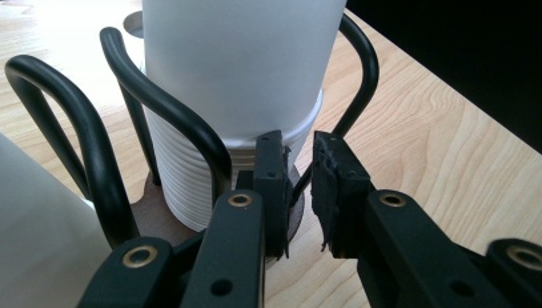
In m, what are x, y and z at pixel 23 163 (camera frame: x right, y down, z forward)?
(-0.058, 0.002, 0.066)

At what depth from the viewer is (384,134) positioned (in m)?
0.27

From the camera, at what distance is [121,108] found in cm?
23.1

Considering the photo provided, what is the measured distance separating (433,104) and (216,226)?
0.33 metres

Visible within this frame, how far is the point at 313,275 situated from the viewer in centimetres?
18.7

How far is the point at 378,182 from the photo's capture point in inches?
9.46

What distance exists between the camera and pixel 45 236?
0.07 meters

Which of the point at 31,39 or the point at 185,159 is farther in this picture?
the point at 31,39

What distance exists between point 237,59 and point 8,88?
240 mm

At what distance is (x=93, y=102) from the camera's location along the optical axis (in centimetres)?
22.9

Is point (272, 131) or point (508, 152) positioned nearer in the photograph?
point (272, 131)

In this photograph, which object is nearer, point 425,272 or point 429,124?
point 425,272

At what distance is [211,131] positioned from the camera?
0.07 meters

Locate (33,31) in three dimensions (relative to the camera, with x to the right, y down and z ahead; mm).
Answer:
(-216, -112, 259)

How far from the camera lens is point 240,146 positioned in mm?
91

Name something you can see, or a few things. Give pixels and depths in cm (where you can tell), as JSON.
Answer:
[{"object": "black wire cup holder", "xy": [167, 108]}, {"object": "stacked cups", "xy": [180, 172], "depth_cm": 11.4}]

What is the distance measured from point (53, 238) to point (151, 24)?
0.07 meters

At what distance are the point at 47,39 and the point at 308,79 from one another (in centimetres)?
28.0
